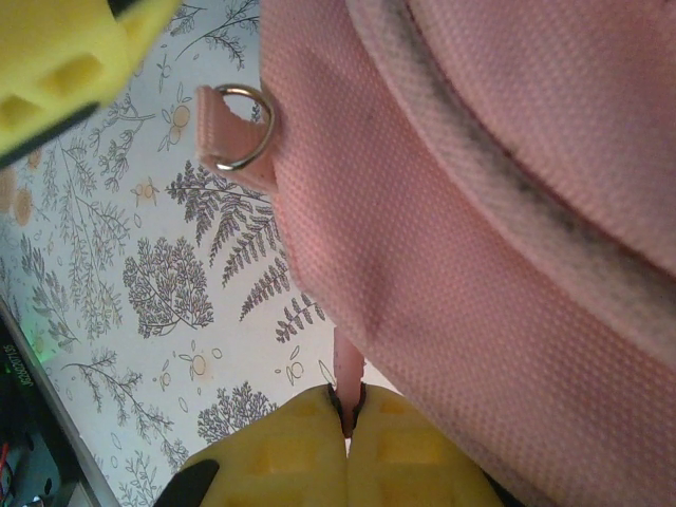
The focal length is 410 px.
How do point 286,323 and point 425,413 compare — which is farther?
point 286,323

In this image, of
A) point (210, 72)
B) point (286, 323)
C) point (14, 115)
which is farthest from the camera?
point (210, 72)

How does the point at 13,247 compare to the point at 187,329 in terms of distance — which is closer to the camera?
the point at 187,329

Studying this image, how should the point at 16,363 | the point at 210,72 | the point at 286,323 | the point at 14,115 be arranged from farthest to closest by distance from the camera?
1. the point at 16,363
2. the point at 210,72
3. the point at 286,323
4. the point at 14,115

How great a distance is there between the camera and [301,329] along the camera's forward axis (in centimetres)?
15.9

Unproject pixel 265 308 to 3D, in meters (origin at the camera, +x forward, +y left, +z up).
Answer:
(0.169, 0.031, -0.023)

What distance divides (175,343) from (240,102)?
11.7 centimetres

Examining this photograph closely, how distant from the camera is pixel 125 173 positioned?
230 millimetres

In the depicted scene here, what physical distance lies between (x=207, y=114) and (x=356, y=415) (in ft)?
0.207

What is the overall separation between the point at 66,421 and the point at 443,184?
0.287 meters

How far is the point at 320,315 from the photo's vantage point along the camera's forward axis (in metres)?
0.154

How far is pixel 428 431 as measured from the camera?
71mm

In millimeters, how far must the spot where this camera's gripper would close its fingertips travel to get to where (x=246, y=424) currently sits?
96

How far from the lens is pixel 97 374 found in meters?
0.236

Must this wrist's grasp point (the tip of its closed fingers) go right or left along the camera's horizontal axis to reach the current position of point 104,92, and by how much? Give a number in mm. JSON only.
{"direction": "left", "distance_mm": 44}

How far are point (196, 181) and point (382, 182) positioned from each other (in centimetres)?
14.5

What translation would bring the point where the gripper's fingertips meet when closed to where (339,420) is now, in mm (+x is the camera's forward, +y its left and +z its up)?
(-18, 1, 5)

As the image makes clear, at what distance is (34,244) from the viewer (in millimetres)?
290

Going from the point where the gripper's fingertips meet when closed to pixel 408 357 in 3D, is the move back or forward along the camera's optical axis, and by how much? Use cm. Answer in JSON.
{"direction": "back", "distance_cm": 2.3}

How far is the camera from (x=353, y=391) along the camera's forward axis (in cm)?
8.4

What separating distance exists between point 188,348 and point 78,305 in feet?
0.353

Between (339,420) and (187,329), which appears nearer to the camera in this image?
(339,420)

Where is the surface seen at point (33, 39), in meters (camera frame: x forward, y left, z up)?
(0.055, 0.042, 0.029)

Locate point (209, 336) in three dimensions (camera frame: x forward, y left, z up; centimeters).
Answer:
(18.6, 5.9, -3.8)

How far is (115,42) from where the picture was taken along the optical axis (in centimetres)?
6.3

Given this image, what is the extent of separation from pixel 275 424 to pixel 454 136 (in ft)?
0.194

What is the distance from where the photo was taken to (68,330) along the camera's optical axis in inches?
10.15
